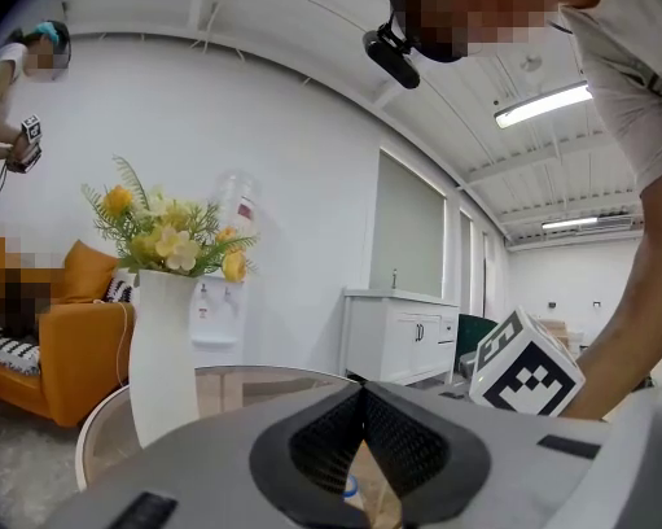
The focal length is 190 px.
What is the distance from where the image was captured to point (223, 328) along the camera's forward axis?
86.9cm

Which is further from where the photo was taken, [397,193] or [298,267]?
[397,193]

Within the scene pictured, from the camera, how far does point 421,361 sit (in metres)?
1.227

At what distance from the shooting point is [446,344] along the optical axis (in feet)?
4.612

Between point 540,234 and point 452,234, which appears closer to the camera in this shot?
point 452,234

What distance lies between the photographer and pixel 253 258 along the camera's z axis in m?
1.268

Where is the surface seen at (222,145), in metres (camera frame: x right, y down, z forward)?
(-0.790, -0.846, 1.237)

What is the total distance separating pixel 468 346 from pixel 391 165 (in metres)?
2.257

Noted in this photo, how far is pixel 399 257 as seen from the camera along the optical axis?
2.047m

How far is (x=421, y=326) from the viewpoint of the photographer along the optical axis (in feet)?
4.124

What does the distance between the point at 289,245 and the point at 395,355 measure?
1042 mm

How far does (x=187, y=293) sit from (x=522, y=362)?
337 mm

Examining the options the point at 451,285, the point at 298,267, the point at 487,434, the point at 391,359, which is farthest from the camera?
the point at 451,285

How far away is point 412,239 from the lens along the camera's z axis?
220.2 cm

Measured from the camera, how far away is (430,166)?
2.493 m

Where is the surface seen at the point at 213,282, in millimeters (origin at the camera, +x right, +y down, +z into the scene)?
(-554, 73, 865)

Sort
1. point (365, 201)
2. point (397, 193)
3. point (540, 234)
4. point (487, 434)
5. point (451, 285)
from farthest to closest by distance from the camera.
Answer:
point (540, 234) → point (451, 285) → point (397, 193) → point (365, 201) → point (487, 434)

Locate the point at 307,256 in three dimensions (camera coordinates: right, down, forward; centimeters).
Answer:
(-17.3, -6.3, 145.6)

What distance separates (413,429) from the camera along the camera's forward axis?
51mm

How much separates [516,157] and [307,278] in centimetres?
322.9

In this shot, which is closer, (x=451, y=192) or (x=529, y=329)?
(x=529, y=329)

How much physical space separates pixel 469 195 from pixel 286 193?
3383 mm

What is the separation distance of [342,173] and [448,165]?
1744 millimetres
